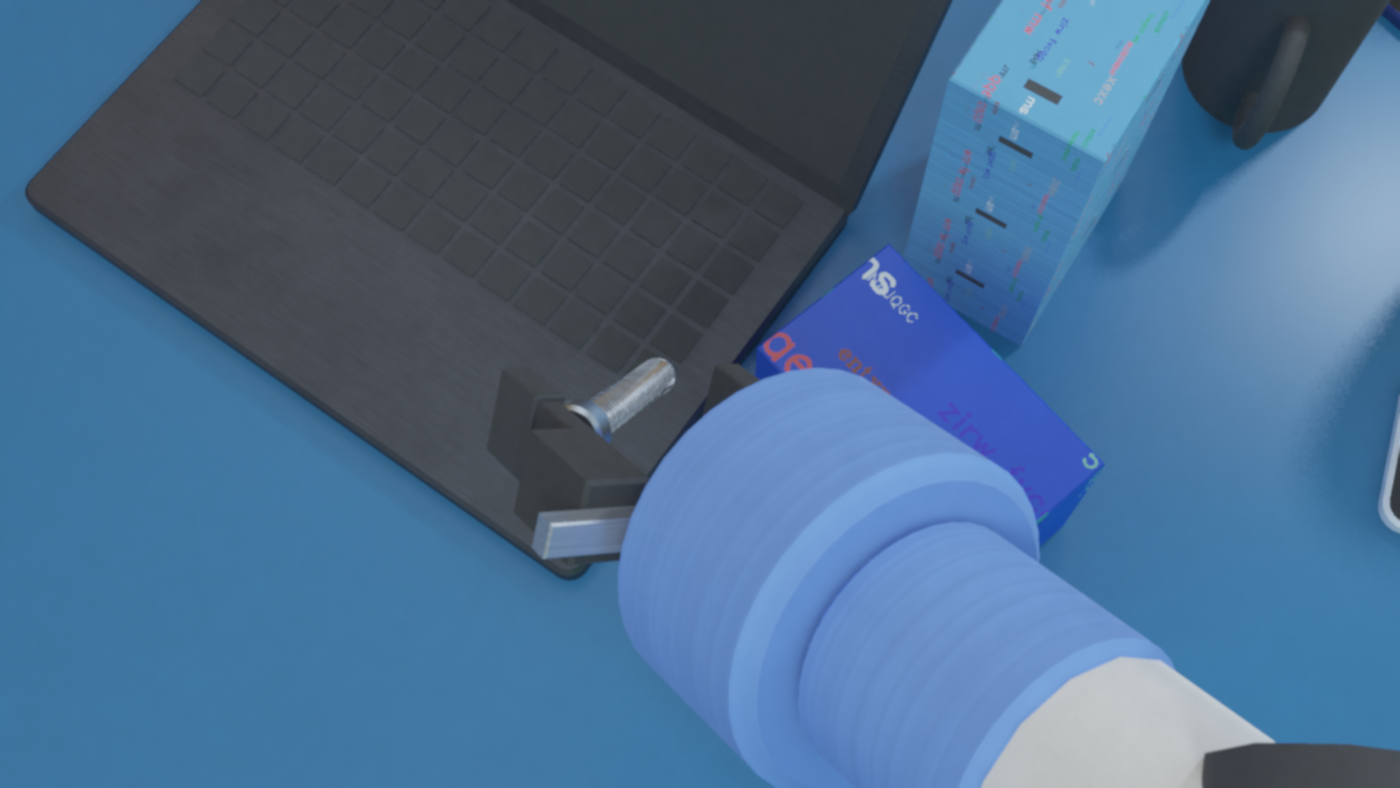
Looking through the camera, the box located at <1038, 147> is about 588 mm away.
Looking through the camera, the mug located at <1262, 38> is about 702 mm away.
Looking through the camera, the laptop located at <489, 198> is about 738 mm away.
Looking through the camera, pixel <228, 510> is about 700 mm away.
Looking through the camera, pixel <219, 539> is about 696 mm away.
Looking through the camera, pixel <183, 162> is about 744 mm away.
